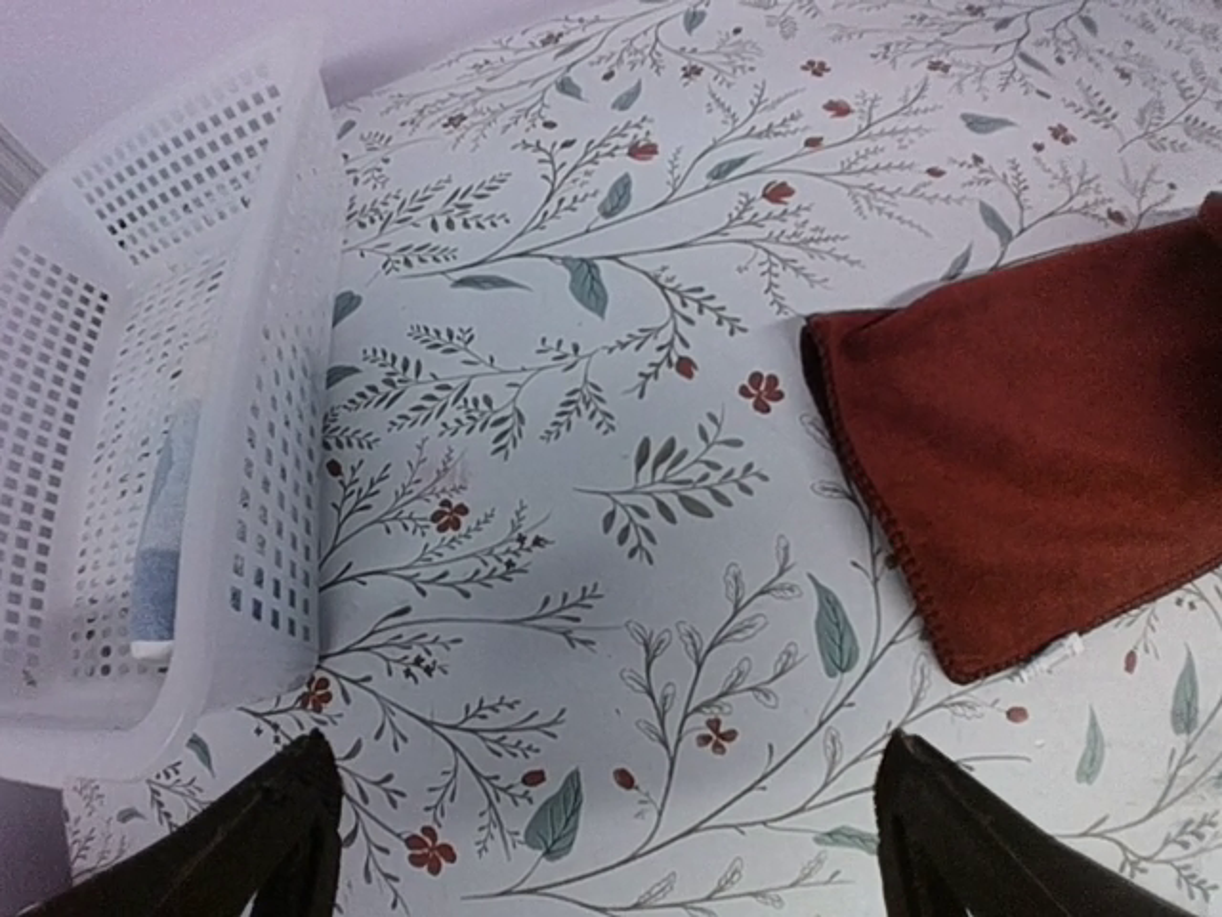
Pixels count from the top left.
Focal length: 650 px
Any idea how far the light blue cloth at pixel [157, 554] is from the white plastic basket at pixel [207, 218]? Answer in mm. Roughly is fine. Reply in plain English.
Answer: They're about 259 millimetres apart.
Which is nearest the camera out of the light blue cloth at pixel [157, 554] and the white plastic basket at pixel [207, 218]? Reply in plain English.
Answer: the light blue cloth
